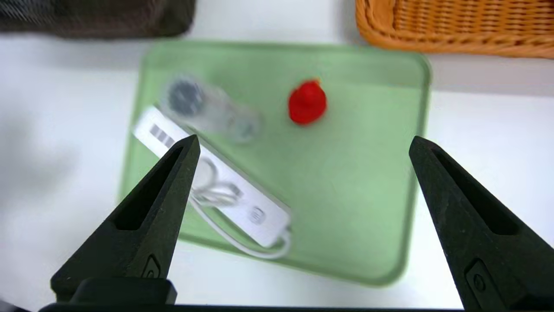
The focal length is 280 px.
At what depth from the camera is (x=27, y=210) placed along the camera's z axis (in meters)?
0.455

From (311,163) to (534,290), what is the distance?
0.280 meters

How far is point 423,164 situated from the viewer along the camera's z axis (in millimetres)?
108

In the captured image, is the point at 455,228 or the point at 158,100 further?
the point at 158,100

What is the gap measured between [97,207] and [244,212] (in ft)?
0.828

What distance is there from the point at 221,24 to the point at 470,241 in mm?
400

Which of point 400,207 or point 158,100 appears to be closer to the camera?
point 400,207

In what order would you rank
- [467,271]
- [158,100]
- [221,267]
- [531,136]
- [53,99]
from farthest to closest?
1. [53,99]
2. [158,100]
3. [221,267]
4. [531,136]
5. [467,271]

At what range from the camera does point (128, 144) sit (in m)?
0.413

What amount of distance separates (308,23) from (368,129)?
157 millimetres

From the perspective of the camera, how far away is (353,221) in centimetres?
32.1

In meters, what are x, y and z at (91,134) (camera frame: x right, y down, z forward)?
(-0.291, -0.037, 0.433)

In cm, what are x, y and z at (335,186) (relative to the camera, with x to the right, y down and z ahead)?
(6.5, 3.3, 33.0)

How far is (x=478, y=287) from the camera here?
2.91 inches

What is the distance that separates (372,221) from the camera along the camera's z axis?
1.037ft

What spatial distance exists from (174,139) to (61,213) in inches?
9.77

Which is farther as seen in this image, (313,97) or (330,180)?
(330,180)

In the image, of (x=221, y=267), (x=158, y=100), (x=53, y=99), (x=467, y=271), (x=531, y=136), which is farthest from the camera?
(x=53, y=99)

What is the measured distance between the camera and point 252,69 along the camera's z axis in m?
0.370

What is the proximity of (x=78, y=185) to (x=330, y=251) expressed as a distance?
15.41 inches

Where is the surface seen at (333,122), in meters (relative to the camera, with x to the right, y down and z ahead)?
(0.065, -0.042, 0.337)

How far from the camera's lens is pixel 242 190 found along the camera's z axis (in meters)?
0.326

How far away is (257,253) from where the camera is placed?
12.83 inches
